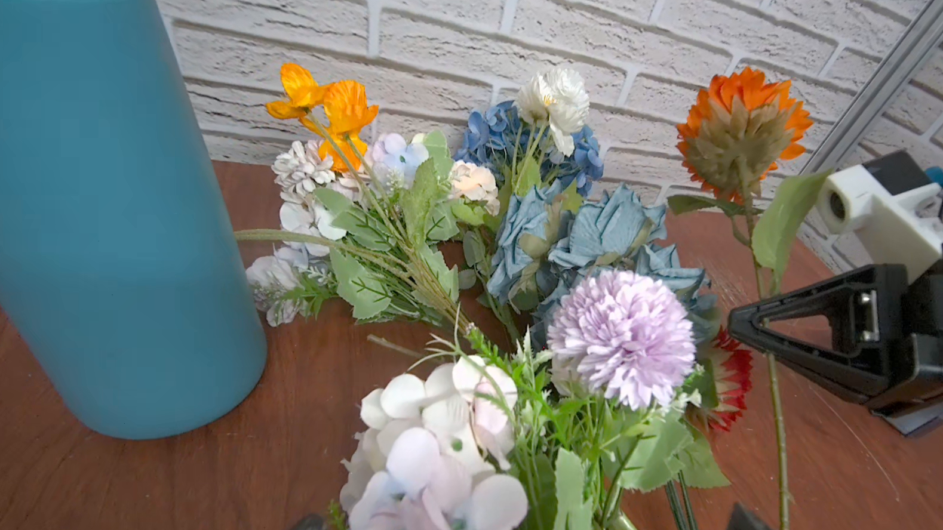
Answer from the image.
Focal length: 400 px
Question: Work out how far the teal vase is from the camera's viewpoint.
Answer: 162 millimetres

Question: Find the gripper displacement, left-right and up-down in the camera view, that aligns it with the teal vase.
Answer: left 172 millimetres, up 31 millimetres

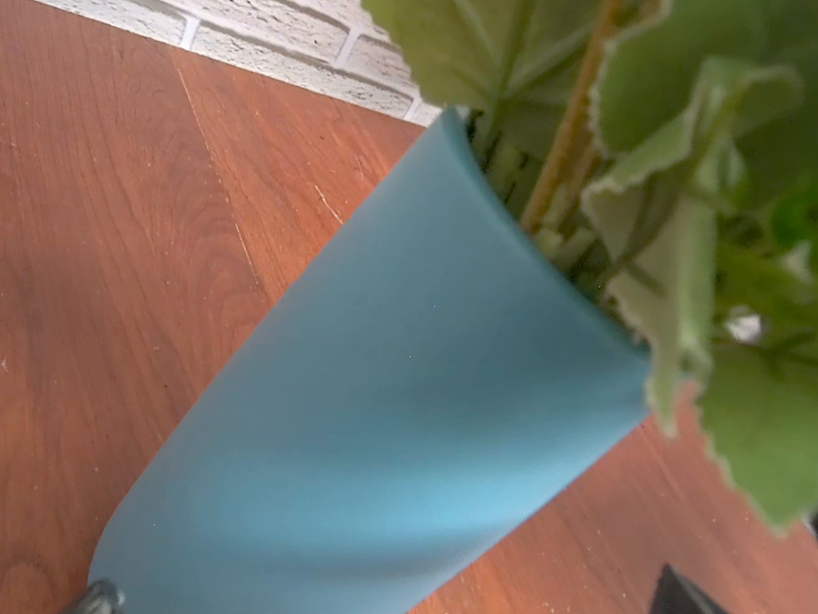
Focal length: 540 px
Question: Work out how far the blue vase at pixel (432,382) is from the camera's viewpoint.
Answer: 102 millimetres

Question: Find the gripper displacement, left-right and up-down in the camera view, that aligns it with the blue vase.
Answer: right 8 millimetres, up 27 millimetres

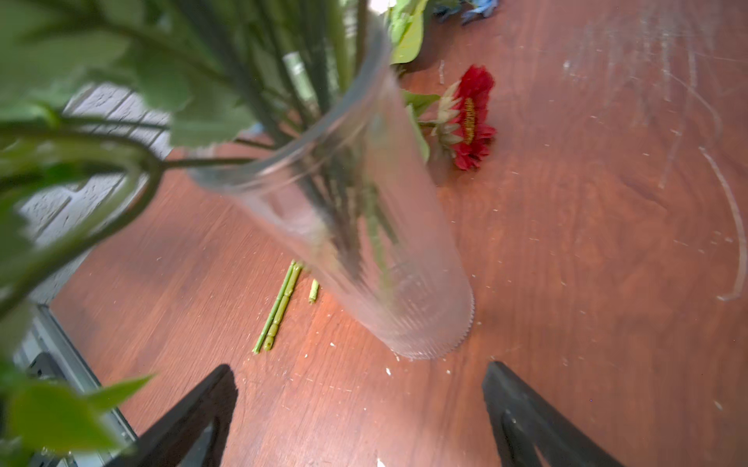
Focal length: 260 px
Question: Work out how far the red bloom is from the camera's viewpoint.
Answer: 263 millimetres

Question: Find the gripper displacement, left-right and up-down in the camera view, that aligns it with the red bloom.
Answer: right 114 millimetres, up 51 millimetres

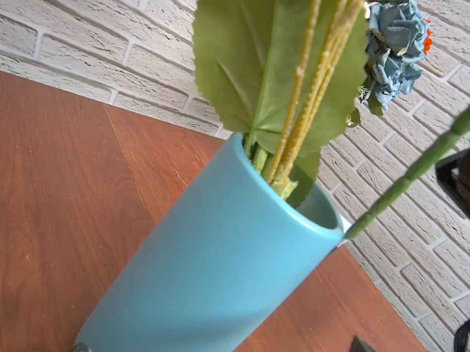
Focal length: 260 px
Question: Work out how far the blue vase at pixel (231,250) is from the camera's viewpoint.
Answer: 117 millimetres

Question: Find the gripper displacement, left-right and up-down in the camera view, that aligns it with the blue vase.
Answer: right 4 millimetres, up 17 millimetres

